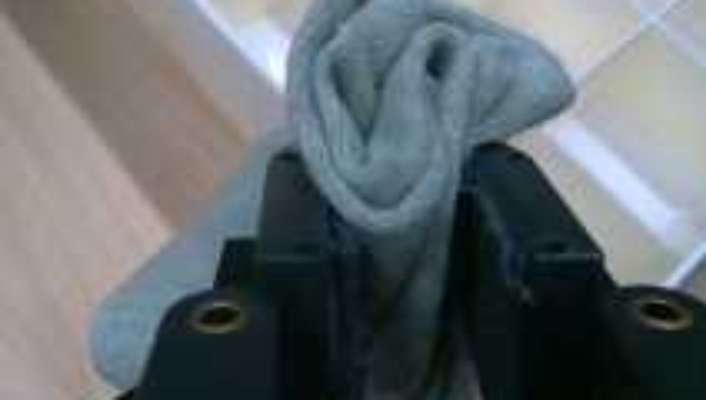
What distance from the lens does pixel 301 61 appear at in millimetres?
89

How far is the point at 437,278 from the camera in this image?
9.1 cm

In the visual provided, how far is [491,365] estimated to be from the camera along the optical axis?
83mm

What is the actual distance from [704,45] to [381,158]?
0.264 meters

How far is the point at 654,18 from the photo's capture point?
0.822 ft

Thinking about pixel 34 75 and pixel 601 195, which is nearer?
pixel 601 195

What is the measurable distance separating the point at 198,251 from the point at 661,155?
21.5cm

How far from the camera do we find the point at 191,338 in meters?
0.065

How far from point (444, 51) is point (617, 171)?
204mm

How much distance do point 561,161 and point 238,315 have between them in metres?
0.208

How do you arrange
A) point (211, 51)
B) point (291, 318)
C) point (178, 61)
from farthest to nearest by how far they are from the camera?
point (178, 61) → point (211, 51) → point (291, 318)

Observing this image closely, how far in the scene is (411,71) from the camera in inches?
3.52

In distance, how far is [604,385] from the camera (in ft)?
0.230

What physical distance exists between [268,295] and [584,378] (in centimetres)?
3.3

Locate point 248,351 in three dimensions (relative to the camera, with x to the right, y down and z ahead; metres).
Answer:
(-0.009, 0.013, 0.064)

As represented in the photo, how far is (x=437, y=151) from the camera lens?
0.088 metres

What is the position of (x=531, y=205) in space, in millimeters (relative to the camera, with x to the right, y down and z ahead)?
(20, 0, 82)

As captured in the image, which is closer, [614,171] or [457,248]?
[457,248]

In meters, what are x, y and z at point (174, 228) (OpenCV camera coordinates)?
(-0.063, 0.010, 0.257)

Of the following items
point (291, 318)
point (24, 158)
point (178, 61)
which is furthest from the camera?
point (178, 61)

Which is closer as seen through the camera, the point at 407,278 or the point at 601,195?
the point at 407,278

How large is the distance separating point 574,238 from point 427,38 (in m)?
0.032

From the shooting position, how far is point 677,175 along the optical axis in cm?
27.7
